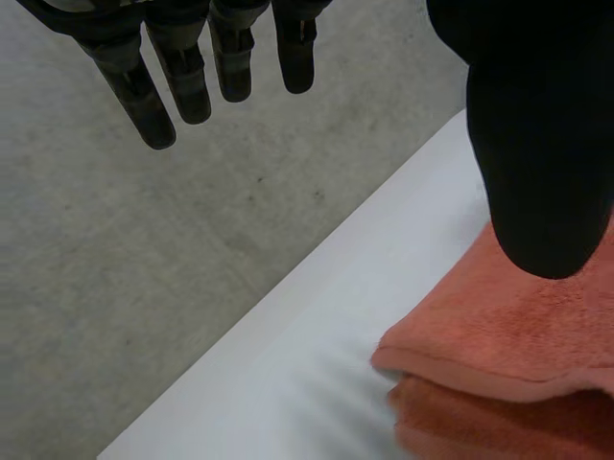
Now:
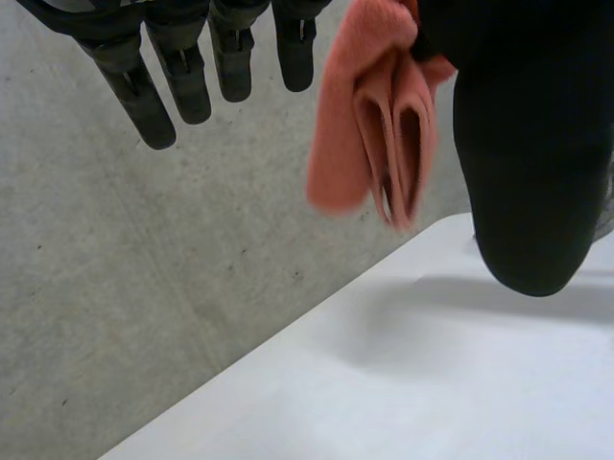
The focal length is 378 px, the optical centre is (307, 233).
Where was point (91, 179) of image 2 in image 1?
[98, 135]
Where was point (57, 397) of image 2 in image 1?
[120, 339]
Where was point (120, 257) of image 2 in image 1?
[143, 204]
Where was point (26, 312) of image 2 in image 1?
[73, 268]
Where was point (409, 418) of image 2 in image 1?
[439, 272]
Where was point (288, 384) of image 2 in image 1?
[324, 285]
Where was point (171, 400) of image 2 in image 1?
[223, 328]
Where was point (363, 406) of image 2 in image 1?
[395, 278]
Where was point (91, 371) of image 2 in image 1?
[144, 312]
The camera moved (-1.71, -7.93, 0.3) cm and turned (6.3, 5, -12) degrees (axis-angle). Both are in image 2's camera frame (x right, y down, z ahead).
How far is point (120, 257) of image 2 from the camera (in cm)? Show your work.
In image 1: (143, 204)
Lens distortion: small
Without the rotation = (143, 204) rotated by (-6.3, -5, 12) degrees = (110, 207)
Parallax in y = 207 - 257 = -50 px
Pixels from centre = 207 - 233 = -26 px
Depth = (focal length * move down - pixels from centre * move ahead) / parallax = (378 * (-7.93) - (-26) * 0.3) / (-50) = (-2997.54 - (-7.8)) / (-50) = -2989.74 / (-50) = 59.8 cm
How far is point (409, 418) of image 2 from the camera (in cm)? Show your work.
In image 1: (439, 272)
Lens distortion: small
Without the rotation = (439, 272) rotated by (-6.3, -5, 12) degrees = (390, 336)
Parallax in y = 336 - 418 = -82 px
Pixels from centre = 336 - 233 = 103 px
Depth = (focal length * move down - pixels from centre * move ahead) / parallax = (378 * (-7.93) - 103 * 0.3) / (-82) = (-2997.54 - 30.9) / (-82) = -3028.44 / (-82) = 36.9 cm
